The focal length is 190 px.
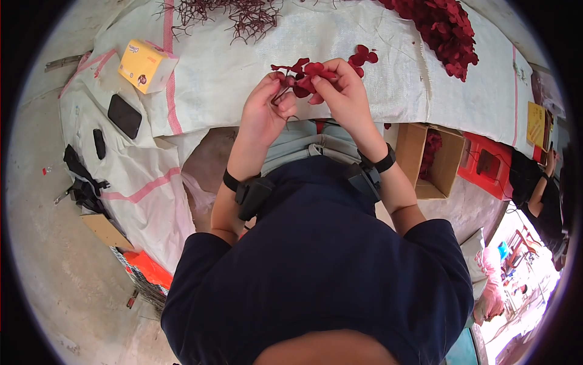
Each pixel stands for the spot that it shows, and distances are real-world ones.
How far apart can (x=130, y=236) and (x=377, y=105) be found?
3.384ft

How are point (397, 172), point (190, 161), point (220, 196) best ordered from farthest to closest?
1. point (190, 161)
2. point (220, 196)
3. point (397, 172)

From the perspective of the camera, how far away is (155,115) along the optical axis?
33.8 cm

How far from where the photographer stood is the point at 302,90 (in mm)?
241

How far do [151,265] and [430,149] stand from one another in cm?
162.0

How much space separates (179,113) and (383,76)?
447 mm

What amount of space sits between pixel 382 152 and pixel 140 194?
28.88 inches

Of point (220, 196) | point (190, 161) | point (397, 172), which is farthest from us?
point (190, 161)

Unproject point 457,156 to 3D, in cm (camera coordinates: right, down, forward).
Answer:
(90.9, -17.6, 69.0)

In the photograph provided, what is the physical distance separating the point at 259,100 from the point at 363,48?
9.76 inches

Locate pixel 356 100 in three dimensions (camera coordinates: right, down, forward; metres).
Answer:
(0.080, -0.107, 0.197)

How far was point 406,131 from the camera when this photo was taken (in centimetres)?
77.0

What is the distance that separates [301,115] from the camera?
338mm

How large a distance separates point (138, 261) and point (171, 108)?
0.738 metres

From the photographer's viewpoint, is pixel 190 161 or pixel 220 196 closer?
pixel 220 196

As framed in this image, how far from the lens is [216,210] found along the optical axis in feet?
1.008

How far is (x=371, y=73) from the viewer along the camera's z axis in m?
0.296

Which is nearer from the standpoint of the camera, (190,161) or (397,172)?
(397,172)

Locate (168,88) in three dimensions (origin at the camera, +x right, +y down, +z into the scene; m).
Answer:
(-0.283, -0.233, 0.316)

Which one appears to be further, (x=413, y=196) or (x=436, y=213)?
(x=436, y=213)

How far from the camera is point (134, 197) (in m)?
0.485

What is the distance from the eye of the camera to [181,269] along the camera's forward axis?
193mm

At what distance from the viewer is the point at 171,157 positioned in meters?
0.587
